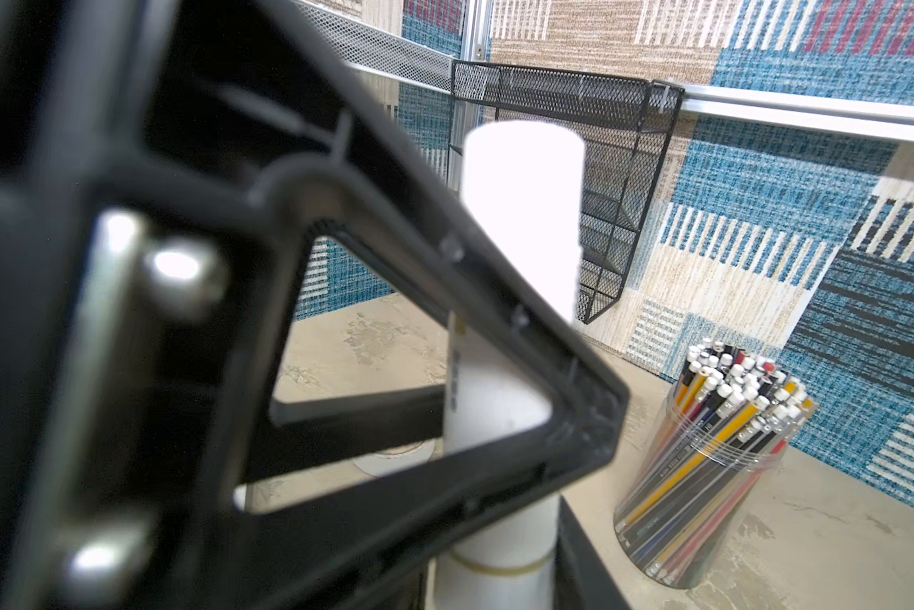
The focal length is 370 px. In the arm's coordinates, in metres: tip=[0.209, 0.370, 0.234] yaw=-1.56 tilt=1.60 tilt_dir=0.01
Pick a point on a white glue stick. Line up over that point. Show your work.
White glue stick: pixel (523, 158)
Spot straight below the gripper: (483, 520)
Offset right in the picture ~ -0.005 m (measured in the arm's xy plane; from this camera angle, the point appears right of the landing spot)
Offset up in the picture ~ 0.004 m
Picture right, in the arm's axes = (cos(yaw), sin(yaw)) = (cos(-1.56), sin(-1.56)) = (0.011, -1.000)
Picture up, in the arm's axes = (-sin(yaw), cos(yaw)) = (1.000, 0.011)
Move = offset right * picture right + offset up * picture up = -0.005 * (0.011, -1.000) + 0.004 * (1.000, 0.011) = (0.004, 0.005) m
Goal = tip + move = (0.209, 0.370) + (0.004, 0.005) = (0.213, 0.375) m
Length of the move = sqrt(0.004**2 + 0.005**2) = 0.006 m
Already lined up (within 0.02 m)? 0.006 < 0.02, so yes
